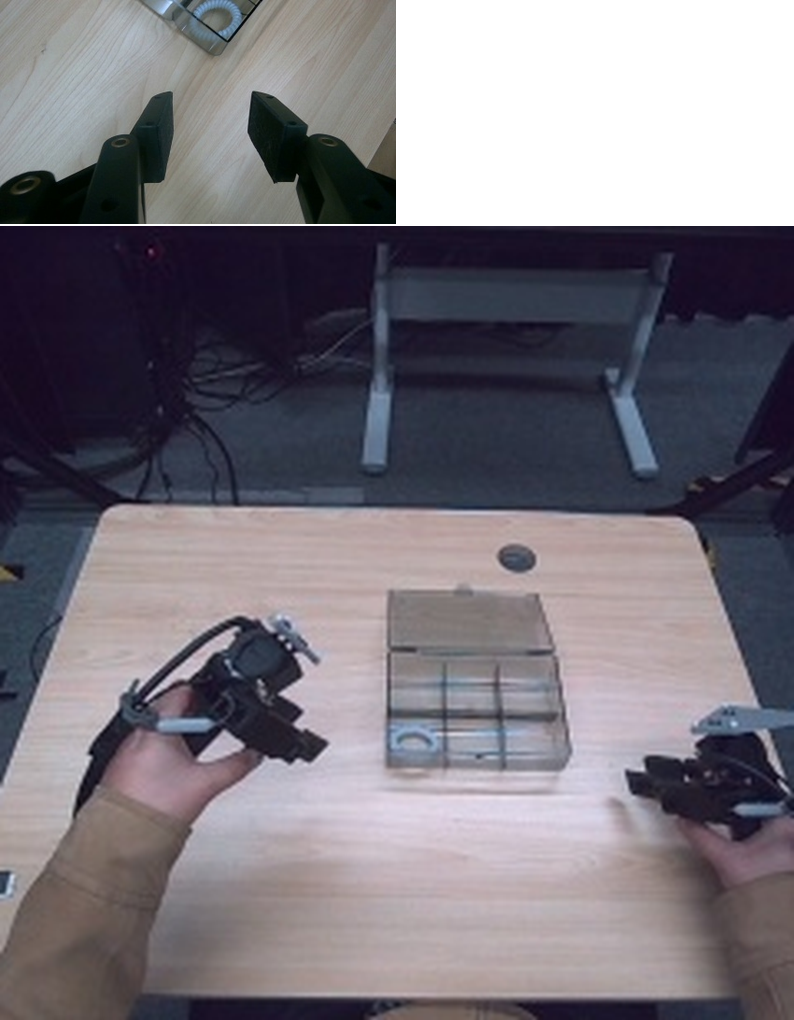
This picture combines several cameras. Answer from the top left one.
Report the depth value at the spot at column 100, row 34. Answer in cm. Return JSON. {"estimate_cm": 21}
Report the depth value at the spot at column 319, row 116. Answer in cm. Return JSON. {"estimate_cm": 23}
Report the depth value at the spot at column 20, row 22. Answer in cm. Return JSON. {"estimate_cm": 20}
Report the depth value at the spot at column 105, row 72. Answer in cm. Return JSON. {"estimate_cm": 21}
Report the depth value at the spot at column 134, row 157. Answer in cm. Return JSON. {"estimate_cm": 7}
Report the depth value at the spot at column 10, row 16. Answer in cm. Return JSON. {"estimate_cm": 20}
